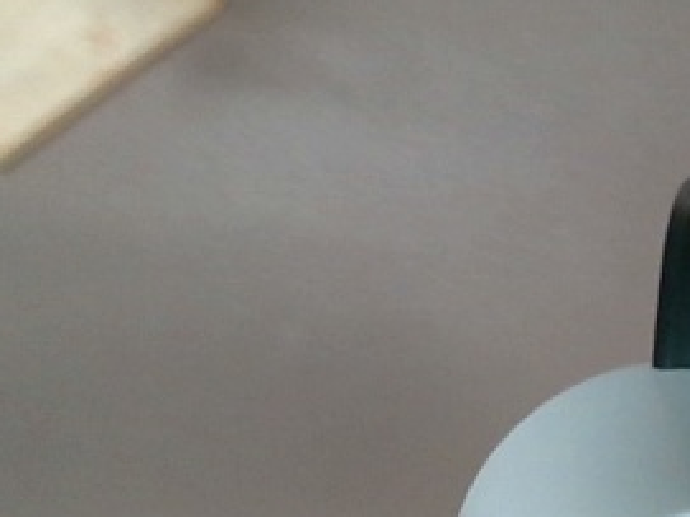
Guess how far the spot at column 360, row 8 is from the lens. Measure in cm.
~45.1 centimetres
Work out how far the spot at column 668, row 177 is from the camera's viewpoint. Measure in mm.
~402 millimetres
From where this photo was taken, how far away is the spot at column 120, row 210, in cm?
~49.4 centimetres
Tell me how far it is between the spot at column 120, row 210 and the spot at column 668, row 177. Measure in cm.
~25.7 centimetres
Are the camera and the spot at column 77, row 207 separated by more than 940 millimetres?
no
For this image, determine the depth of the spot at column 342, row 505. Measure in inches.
~17.9 inches
